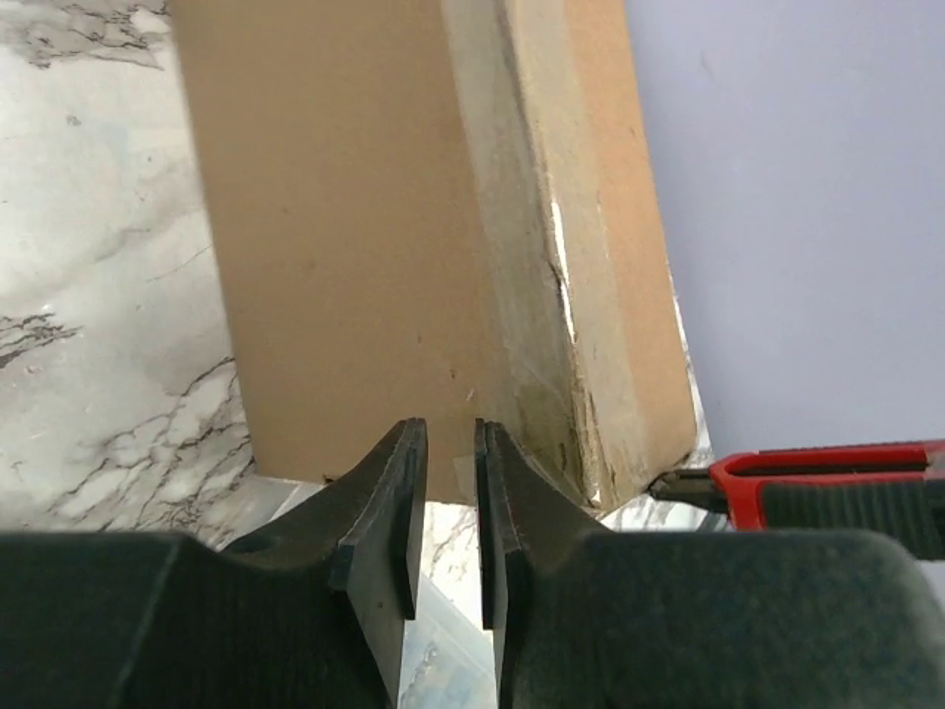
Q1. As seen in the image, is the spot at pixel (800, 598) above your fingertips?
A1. No.

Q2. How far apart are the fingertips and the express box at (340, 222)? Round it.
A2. 9 cm.

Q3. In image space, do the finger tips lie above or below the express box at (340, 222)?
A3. Below.

